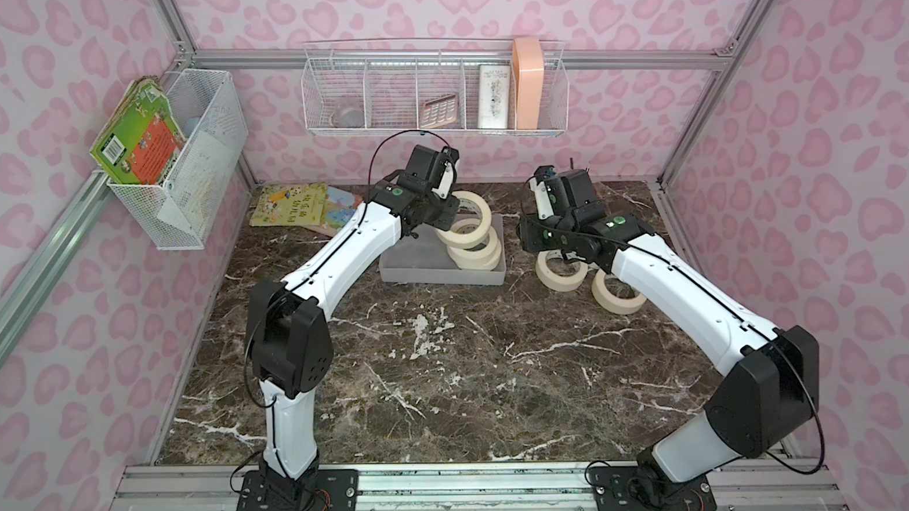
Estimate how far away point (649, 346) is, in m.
0.923
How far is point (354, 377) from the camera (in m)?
0.887
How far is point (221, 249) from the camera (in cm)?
114.2
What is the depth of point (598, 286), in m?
0.981
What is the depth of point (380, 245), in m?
0.601
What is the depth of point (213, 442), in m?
0.811
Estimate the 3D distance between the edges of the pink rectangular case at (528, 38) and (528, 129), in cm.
18.1
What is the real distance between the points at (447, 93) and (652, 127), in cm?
56.2
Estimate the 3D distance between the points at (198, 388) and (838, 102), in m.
1.298
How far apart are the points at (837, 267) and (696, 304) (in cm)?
49.4
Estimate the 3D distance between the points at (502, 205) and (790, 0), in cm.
72.2
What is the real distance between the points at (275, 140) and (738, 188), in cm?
114.6
